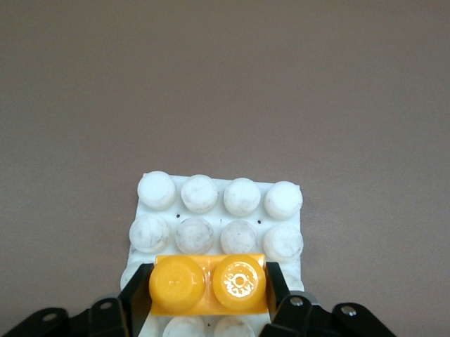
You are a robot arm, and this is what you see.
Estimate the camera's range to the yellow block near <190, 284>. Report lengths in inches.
Somewhere near 5.4in.
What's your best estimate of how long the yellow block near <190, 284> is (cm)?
5.9cm, roughly.
